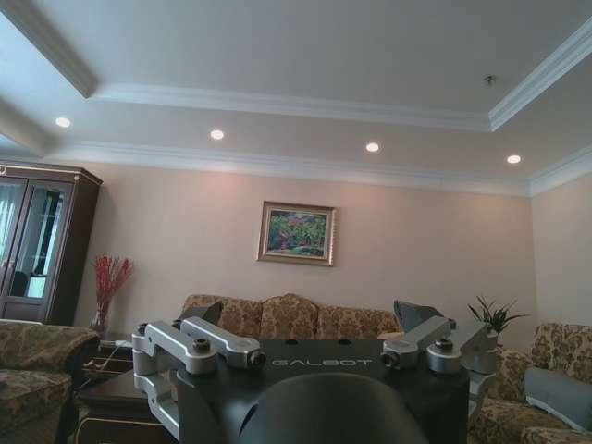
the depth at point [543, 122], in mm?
roughly 2880 mm
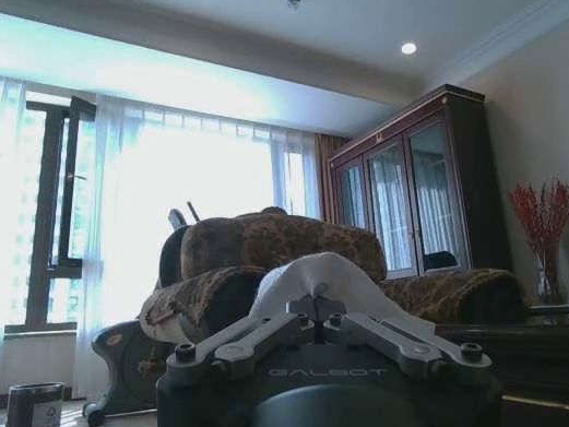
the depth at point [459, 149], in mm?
roughly 2910 mm
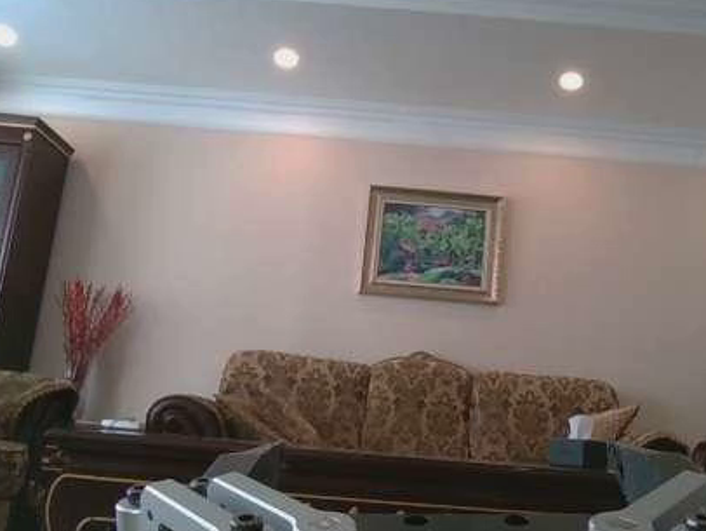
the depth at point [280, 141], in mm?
roughly 4138 mm
